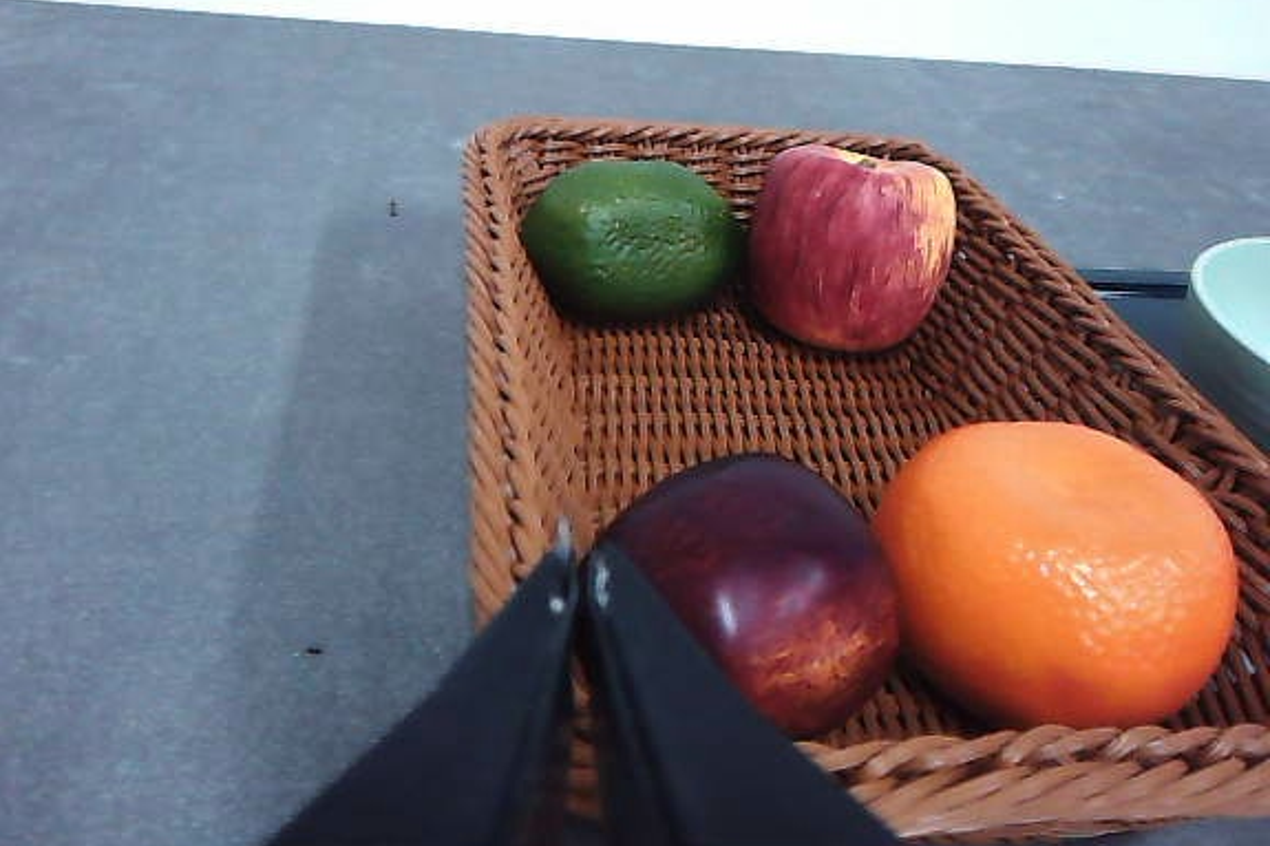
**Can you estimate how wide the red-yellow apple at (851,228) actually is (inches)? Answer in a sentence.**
Width-wise, the red-yellow apple at (851,228) comes in at 2.6 in.

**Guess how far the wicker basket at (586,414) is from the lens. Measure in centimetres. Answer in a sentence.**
From the viewpoint of this photo, the wicker basket at (586,414) is 32.8 cm away.

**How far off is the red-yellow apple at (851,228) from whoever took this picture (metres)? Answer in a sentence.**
The red-yellow apple at (851,228) lies at roughly 0.332 m from the camera.

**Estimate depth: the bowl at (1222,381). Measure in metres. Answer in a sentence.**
The depth of the bowl at (1222,381) is 0.320 m.

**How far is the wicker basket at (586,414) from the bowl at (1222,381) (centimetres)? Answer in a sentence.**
Measured in 3D, the distance from the wicker basket at (586,414) to the bowl at (1222,381) is 20.2 cm.

